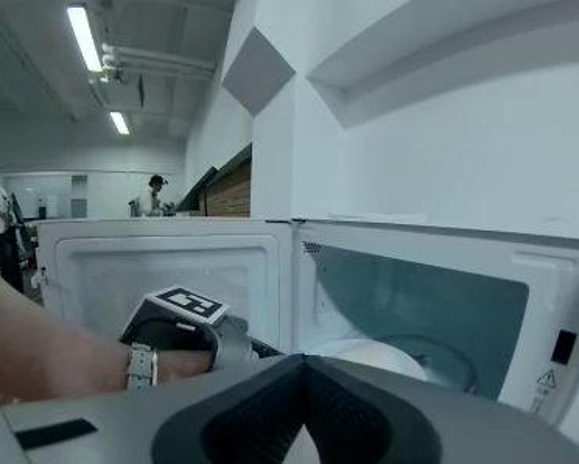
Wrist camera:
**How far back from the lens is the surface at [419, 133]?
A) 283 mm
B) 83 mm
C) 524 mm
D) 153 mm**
C

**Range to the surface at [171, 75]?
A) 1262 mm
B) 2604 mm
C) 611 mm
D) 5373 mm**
B

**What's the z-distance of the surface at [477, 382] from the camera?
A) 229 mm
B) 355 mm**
A

